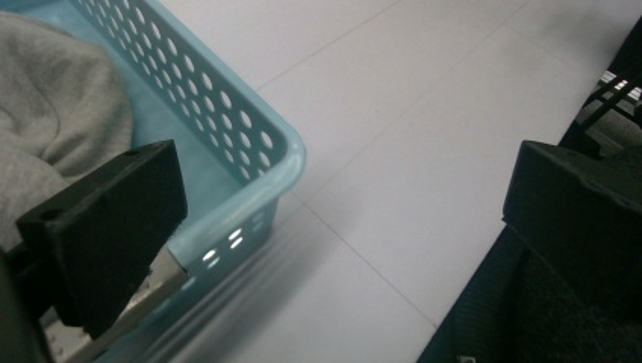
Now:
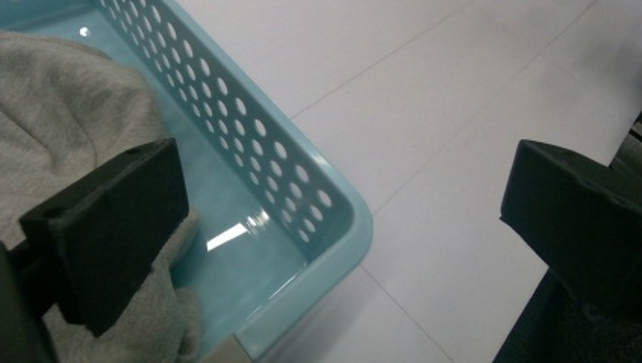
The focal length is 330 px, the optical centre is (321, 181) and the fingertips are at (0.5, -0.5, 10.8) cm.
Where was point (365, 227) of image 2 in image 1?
[298, 157]
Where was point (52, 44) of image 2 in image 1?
[12, 19]
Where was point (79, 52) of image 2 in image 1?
[39, 27]
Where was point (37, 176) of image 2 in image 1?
[3, 139]
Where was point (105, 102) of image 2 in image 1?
[65, 71]
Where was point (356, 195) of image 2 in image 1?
[294, 134]
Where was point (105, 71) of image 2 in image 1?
[64, 43]
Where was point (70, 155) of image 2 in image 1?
[33, 122]
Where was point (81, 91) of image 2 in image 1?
[40, 61]
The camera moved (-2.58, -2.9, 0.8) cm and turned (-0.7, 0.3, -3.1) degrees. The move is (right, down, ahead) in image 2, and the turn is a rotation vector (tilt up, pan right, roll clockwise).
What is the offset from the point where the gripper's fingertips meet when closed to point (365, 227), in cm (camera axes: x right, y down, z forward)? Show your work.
In image 1: (298, 157)
Lens distortion: small
Without the rotation = (298, 157) rotated by (0.7, -0.3, 3.1) degrees = (298, 152)
Parallax in y = 152 − 227 = -75 px
Pixels from centre = 152 − 181 = -29 px
Depth = (focal length × move down − pixels from centre × move ahead) / parallax = (330 × (-2.9) − (-29) × 0.8) / (-75) = (-957 − (-23.2)) / (-75) = -933.8 / (-75) = 12.5 cm
Right of the camera = (x − centre x) × depth / focal length = (365 − 321) × 12.5 / 330 = 1.7 cm
Down from the camera = (y − centre y) × depth / focal length = (227 − 181) × 12.5 / 330 = 1.7 cm
From the fingertips = (right, down, depth) − fingertips = (1.7, 1.7, 12.5) − (0.5, -0.5, 10.8) = (1.2, 2.2, 1.7) cm
Between the fingers? no
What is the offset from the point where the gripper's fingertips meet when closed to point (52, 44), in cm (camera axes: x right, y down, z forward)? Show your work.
In image 1: (12, 19)
Lens distortion: small
Without the rotation = (12, 19) rotated by (0.7, -0.3, 3.1) degrees = (16, -4)
Parallax in y = -4 − 44 = -48 px
Pixels from centre = -4 − 181 = -185 px
Depth = (focal length × move down − pixels from centre × move ahead) / parallax = (330 × (-2.9) − (-185) × 0.8) / (-48) = (-957 − (-148)) / (-48) = -809 / (-48) = 16.9 cm
Right of the camera = (x − centre x) × depth / focal length = (52 − 321) × 16.9 / 330 = -13.8 cm
Down from the camera = (y − centre y) × depth / focal length = (44 − 181) × 16.9 / 330 = -7.0 cm
From the fingertips = (right, down, depth) − fingertips = (-13.8, -7.0, 16.9) − (0.5, -0.5, 10.8) = (-14.3, -6.5, 6.1) cm
Between the fingers? no
